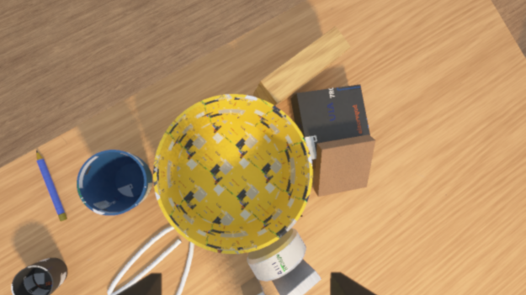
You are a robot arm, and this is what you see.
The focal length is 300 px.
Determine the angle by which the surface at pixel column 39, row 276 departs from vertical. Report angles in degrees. 89°
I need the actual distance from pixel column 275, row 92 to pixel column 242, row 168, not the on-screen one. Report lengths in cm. 13.2 centimeters
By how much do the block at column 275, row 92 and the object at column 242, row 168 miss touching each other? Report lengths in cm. 1.6 centimeters
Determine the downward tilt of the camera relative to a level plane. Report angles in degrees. 79°
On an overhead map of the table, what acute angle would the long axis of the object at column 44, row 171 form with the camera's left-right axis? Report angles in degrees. 68°
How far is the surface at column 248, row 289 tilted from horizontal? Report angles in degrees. 90°
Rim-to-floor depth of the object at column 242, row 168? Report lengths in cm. 9.3 centimeters
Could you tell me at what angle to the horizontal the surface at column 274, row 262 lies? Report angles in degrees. 14°
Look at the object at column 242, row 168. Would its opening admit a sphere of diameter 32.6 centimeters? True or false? False
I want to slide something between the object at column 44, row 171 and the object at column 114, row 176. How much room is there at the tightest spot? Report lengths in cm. 7.1 centimeters
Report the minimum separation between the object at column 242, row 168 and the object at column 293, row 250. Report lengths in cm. 1.8 centimeters
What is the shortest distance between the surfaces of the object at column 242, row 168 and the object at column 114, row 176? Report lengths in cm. 0.8 centimeters
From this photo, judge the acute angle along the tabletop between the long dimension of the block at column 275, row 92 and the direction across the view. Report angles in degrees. 38°
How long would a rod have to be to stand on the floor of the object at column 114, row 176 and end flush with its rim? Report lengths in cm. 9.5 centimeters
